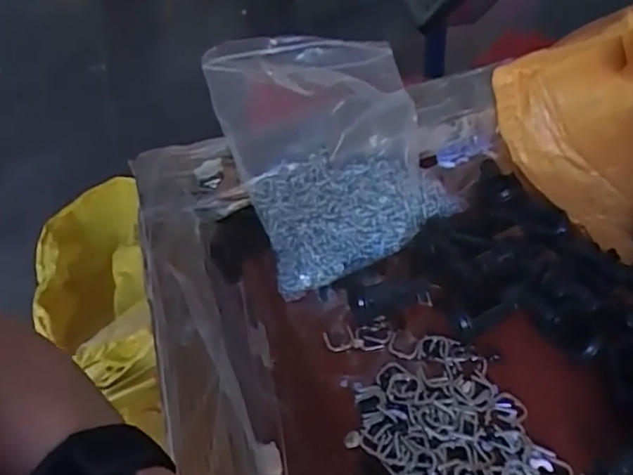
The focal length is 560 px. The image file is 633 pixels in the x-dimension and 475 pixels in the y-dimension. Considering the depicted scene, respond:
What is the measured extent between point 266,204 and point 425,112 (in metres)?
0.160

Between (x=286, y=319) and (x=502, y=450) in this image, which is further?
(x=286, y=319)

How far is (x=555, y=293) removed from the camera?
13.70 inches

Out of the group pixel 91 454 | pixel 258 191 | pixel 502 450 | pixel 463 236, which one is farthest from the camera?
pixel 258 191

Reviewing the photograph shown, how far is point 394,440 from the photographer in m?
0.311

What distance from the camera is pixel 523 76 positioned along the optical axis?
1.556 feet

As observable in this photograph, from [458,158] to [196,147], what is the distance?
9.21 inches

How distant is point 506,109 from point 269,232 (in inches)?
8.70

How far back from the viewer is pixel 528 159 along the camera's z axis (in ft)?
1.494

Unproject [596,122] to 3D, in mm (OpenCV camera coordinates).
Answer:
(237, -98, 478)

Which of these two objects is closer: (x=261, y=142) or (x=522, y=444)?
(x=522, y=444)

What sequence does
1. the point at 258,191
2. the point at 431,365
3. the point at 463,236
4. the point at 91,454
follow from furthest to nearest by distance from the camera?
the point at 258,191 > the point at 463,236 > the point at 431,365 > the point at 91,454

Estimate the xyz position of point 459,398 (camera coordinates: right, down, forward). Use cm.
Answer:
(8.3, 9.3, 32.6)

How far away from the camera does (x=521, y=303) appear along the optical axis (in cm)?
35.4

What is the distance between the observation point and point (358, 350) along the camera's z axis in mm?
359

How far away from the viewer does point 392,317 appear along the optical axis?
367mm

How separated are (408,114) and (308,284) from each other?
16.4 centimetres

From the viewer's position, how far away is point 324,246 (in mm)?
397

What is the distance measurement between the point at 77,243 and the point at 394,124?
946 mm

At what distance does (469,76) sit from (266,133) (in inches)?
7.80

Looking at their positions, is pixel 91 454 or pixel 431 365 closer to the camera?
pixel 91 454

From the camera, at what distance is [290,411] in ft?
1.100

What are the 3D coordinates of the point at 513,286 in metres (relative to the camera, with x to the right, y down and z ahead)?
(0.125, 0.031, 0.358)
